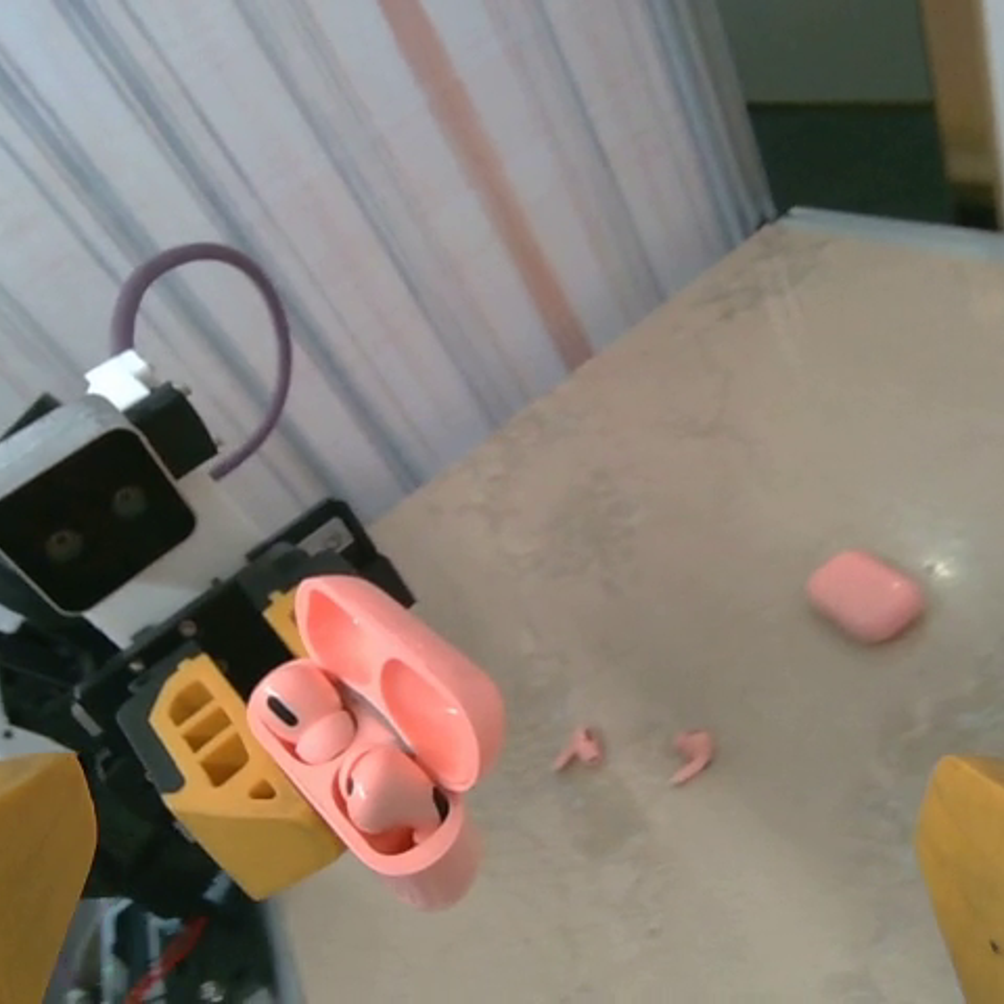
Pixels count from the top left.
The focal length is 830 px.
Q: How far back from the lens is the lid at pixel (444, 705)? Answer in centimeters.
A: 16.0 centimeters
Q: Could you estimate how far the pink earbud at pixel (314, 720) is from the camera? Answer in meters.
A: 0.174 meters
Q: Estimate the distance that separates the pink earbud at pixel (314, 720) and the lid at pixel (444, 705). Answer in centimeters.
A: 3.3 centimeters
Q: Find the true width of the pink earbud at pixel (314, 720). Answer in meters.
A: 0.015 meters
